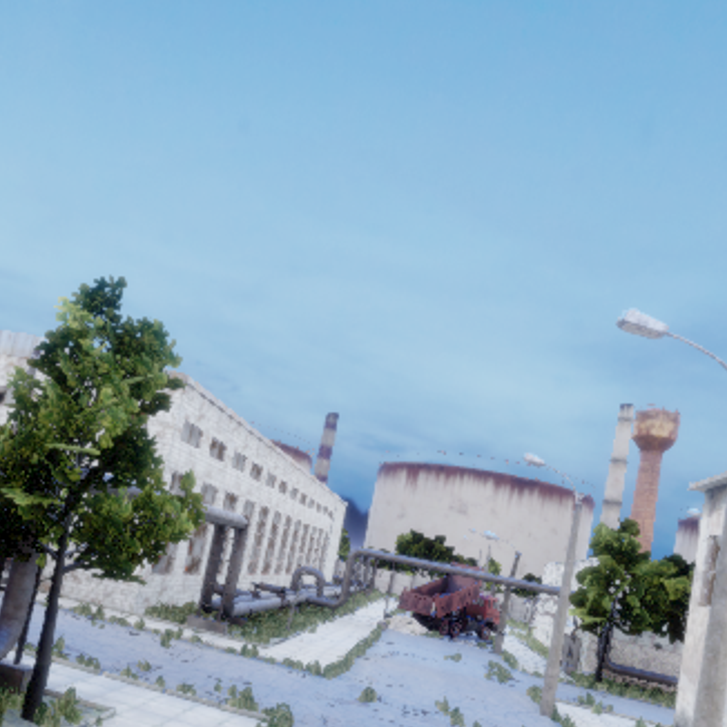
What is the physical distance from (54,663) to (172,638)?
8647 mm

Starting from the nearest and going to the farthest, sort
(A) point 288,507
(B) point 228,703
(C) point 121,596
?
(B) point 228,703, (C) point 121,596, (A) point 288,507

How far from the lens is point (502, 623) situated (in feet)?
165

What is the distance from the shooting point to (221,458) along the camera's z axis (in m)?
40.6

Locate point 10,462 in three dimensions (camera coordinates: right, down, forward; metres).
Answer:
(-6.75, 1.90, 12.65)

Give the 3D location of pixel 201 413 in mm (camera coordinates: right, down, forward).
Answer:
(-8474, 2735, 36047)

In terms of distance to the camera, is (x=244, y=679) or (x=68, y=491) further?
(x=244, y=679)

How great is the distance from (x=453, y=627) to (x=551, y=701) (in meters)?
28.4

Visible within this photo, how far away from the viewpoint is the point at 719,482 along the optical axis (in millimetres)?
27751

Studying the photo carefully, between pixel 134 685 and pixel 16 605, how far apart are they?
508 cm

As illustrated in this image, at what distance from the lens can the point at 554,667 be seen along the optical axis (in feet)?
93.3

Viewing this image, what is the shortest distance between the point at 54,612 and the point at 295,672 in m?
13.7

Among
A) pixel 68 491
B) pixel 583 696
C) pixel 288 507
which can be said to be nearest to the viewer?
pixel 68 491

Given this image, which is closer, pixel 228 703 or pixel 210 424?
pixel 228 703

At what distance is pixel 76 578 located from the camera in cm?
3091

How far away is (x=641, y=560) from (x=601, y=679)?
743cm

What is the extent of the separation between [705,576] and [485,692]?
1005 cm

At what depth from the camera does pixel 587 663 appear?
48.4 meters

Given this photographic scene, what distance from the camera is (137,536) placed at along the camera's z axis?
568 inches

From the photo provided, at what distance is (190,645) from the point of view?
83.5ft

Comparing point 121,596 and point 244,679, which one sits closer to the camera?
point 244,679

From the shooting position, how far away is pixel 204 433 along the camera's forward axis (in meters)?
36.7

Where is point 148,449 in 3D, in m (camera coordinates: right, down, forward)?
(-4.70, 1.91, 14.87)
